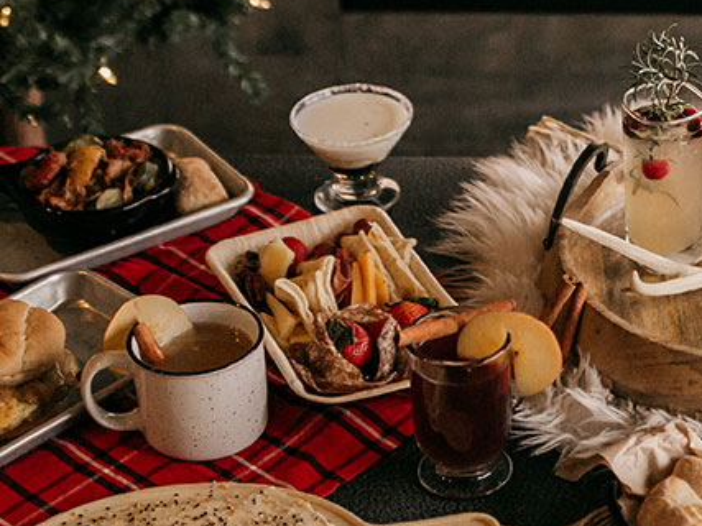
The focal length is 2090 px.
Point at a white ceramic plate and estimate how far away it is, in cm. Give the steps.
Pixel: (309, 239)
Opposite edges: (240, 235), (405, 380)
Size in the image = √((405 - 240)² + (380 - 235)²) = 220 px
Actual size ≈ 17.7 cm
Distance = focal length · actual size / size in the image = 2090 · 17.7 / 220 = 168.2 cm
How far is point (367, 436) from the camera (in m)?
1.54
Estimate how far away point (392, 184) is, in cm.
191.5
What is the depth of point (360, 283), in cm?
164.8
